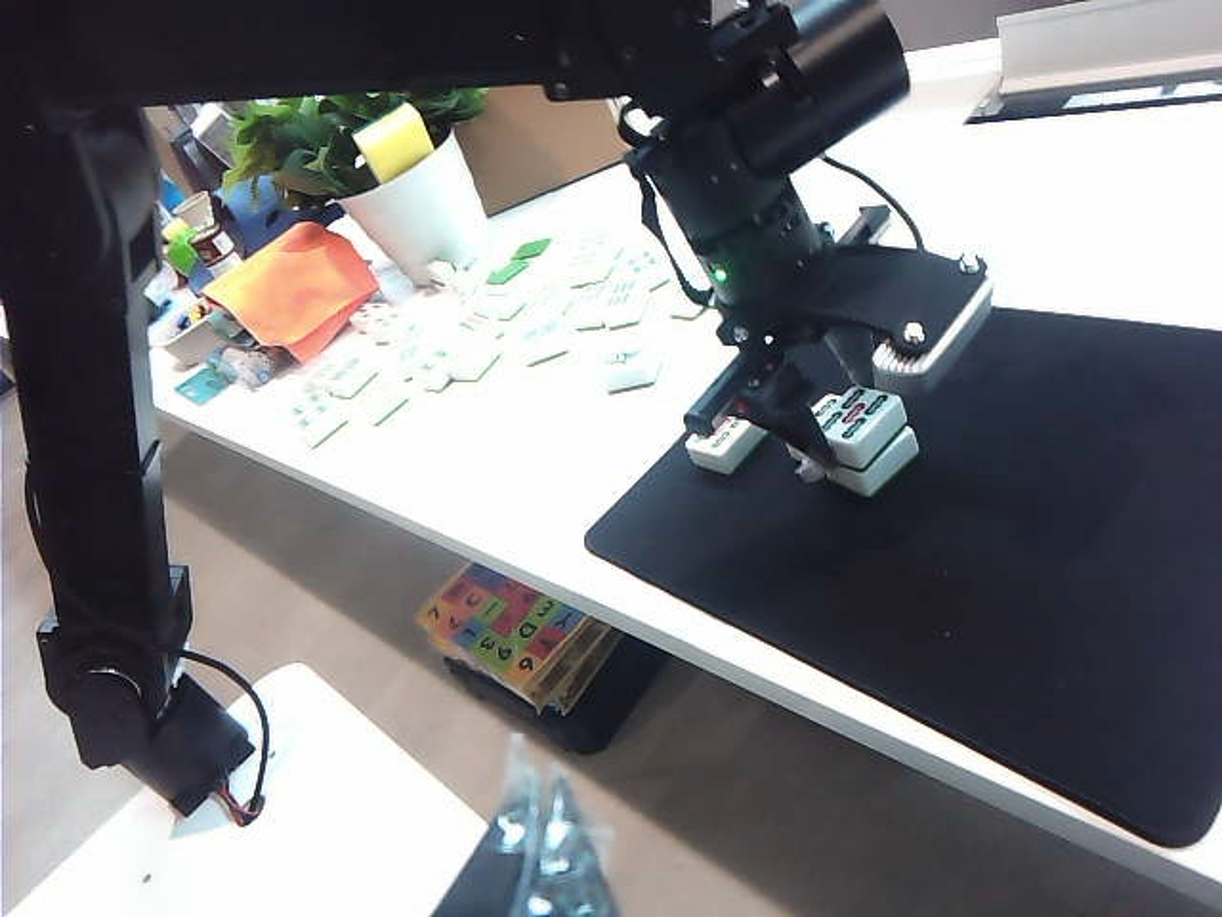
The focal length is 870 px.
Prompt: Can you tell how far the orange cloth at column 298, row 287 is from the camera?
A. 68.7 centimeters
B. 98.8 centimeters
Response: B.

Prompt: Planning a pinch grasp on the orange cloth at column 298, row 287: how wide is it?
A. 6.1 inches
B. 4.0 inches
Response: A.

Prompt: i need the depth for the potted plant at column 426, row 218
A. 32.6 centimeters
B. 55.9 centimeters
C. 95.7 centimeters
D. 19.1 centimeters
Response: C.

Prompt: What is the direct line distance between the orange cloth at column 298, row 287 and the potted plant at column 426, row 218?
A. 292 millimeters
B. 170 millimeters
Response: B.

